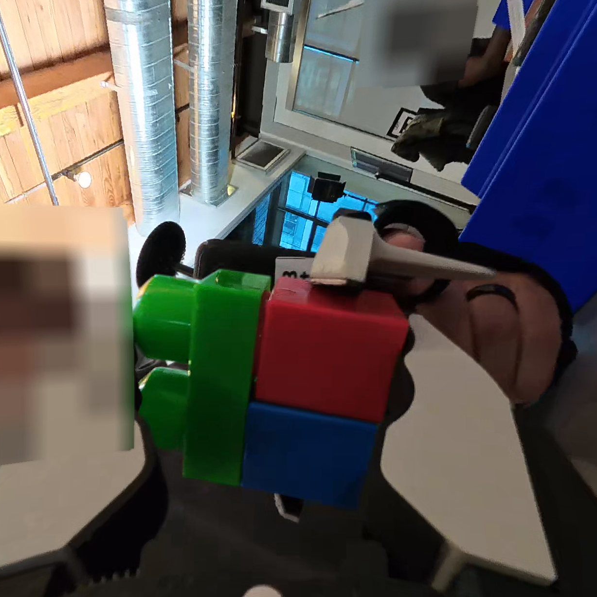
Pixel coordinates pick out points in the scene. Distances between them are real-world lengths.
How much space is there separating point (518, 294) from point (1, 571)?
0.680ft

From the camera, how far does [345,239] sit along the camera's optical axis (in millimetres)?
115

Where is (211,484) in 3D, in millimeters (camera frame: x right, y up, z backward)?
(-91, -195, -376)

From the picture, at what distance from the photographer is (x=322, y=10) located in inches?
188.80

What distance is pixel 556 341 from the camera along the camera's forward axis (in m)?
0.183

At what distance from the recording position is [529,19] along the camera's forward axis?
1.564 m

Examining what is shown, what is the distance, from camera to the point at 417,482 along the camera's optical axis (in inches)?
2.69

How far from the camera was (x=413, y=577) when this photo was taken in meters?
0.066

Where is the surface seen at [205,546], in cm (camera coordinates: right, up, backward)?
(-8.5, -22.9, -32.6)

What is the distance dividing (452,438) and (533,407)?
25.7 centimetres

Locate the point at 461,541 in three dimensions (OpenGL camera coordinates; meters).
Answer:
(0.025, -0.038, -0.059)

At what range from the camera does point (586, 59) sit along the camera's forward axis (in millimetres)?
225

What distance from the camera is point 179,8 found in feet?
11.833

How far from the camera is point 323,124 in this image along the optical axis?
17.409 feet
